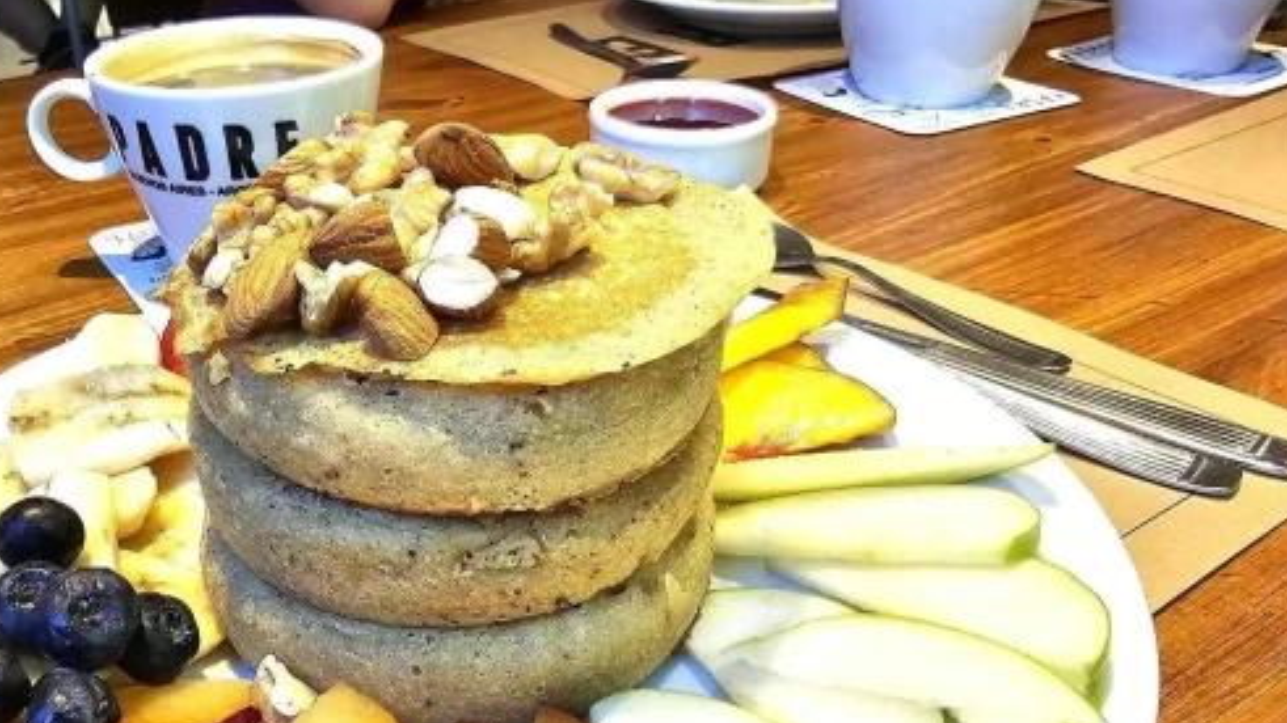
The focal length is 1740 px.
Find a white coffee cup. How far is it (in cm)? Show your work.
Pixel: (205, 119)
Opposite edges: (40, 158), (381, 72)
Span in pixels = √((381 - 40)² + (158 - 72)²) = 352 px
Real span ≈ 9.9 cm
Depth = focal length × real span / span in pixels = 1740 × 9.9 / 352 = 48.9 cm
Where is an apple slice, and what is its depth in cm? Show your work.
Pixel: (918, 666)
Opposite edges: (729, 650), (1099, 713)
Span in pixels = √((1099 - 729)² + (713 - 650)²) = 375 px
Real span ≈ 7.2 cm
Depth = focal length × real span / span in pixels = 1740 × 7.2 / 375 = 33.4 cm
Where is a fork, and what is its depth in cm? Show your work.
Pixel: (916, 305)
Opposite edges: (777, 239), (1068, 370)
Span in pixels = √((1068 - 777)² + (370 - 239)²) = 319 px
Real span ≈ 8.9 cm
Depth = focal length × real span / span in pixels = 1740 × 8.9 / 319 = 48.5 cm
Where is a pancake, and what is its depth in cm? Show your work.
Pixel: (549, 313)
Opposite edges: (187, 360), (774, 260)
Span in pixels = √((774 - 187)² + (360 - 260)²) = 595 px
Real span ≈ 11.4 cm
Depth = focal length × real span / span in pixels = 1740 × 11.4 / 595 = 33.3 cm
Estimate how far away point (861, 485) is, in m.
0.39
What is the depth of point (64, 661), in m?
0.33
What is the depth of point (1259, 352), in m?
0.47
